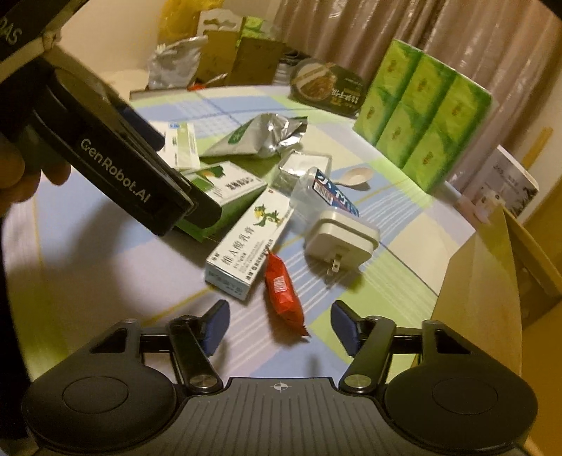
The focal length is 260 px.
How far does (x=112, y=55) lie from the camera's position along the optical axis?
1041 mm

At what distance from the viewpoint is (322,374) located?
7.54 inches

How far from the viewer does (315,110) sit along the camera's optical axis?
0.593m

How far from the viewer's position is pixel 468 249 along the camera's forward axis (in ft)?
0.981

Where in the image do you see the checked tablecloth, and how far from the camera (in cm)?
[386,280], 28.8 cm

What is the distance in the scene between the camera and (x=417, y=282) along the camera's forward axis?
30.2 cm

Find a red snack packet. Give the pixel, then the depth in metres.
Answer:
(283, 293), 0.191 metres

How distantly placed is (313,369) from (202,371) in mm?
156

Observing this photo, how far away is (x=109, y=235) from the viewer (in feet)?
0.685

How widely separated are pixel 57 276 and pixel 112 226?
74mm

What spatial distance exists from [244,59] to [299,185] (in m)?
1.118

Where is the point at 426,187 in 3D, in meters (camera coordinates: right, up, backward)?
(0.308, 0.117, -0.486)

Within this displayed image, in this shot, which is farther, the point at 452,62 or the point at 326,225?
the point at 452,62

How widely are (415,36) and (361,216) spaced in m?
1.372

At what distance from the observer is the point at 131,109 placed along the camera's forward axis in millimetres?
160

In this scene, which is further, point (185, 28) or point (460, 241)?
point (185, 28)

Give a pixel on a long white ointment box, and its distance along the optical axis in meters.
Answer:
[251,241], 0.226 meters

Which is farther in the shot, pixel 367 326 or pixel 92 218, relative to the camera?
pixel 92 218

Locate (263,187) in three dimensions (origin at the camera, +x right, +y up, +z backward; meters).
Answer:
(-0.017, 0.060, -0.278)

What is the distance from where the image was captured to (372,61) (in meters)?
1.178
